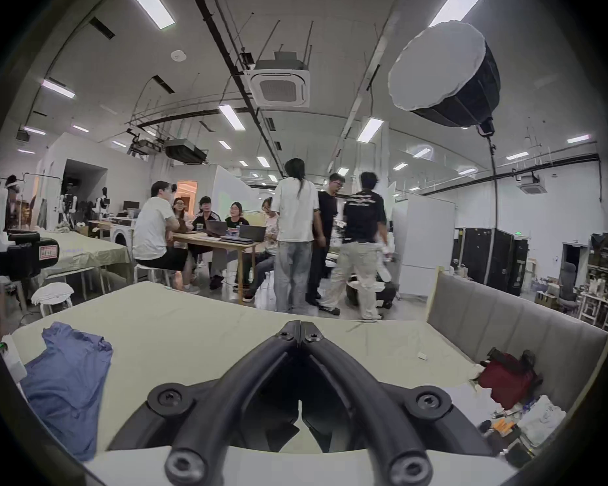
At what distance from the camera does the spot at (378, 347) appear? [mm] 740 millimetres.
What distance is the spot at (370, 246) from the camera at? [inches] 78.1 inches.
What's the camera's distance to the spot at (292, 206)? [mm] 1796 millimetres.
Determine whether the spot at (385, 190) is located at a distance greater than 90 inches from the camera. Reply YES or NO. YES.
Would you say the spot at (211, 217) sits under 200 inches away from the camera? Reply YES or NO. YES.
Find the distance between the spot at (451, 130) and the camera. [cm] 413.6 centimetres.
